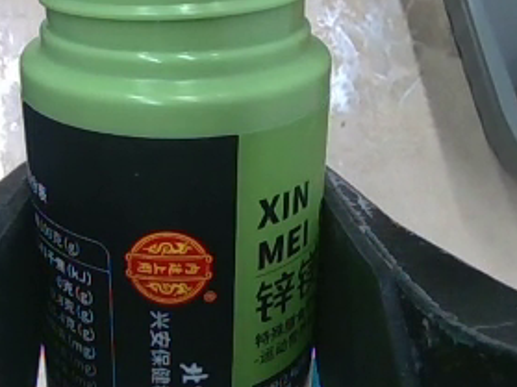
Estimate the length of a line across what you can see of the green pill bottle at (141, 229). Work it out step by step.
Physical size: about 4.3 cm
Endpoints: (37, 229), (317, 229)
Size in the image = 317 - 37 = 280 px
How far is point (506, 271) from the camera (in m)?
0.355
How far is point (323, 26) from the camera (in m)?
0.395
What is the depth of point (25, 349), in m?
0.117
